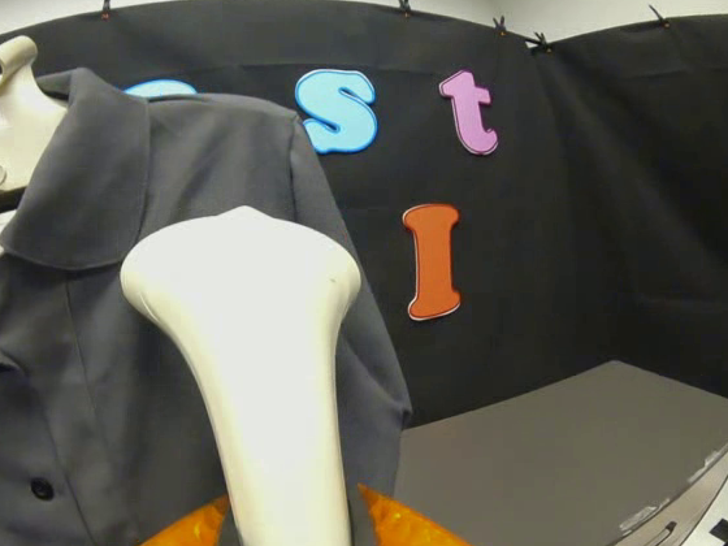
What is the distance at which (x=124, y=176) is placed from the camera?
21.8cm

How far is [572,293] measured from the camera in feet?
4.707

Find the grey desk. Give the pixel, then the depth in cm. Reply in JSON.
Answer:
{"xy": [571, 459], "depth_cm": 41.8}

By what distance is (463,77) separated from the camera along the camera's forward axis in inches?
49.46

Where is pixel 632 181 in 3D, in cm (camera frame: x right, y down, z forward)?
(94.8, -39.0, 123.9)

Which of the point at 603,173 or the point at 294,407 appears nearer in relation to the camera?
the point at 294,407

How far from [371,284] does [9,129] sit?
94.1 cm

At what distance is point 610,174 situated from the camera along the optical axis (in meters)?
1.310

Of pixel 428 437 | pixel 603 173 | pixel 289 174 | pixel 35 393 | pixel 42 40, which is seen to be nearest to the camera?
pixel 35 393

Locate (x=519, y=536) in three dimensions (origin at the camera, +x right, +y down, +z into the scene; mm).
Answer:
(159, 268, 303)

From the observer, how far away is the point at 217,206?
256mm

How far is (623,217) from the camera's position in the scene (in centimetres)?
128.1

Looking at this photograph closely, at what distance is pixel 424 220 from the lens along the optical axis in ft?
3.806

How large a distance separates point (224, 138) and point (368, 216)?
82.8 cm

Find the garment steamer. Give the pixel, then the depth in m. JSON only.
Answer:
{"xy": [265, 407], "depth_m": 0.106}

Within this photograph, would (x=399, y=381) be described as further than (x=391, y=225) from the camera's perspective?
No

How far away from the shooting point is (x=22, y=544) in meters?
0.160

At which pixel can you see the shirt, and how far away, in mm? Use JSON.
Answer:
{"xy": [25, 407], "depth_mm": 183}

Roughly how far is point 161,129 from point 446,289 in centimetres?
103.5

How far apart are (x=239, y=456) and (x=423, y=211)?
1104mm
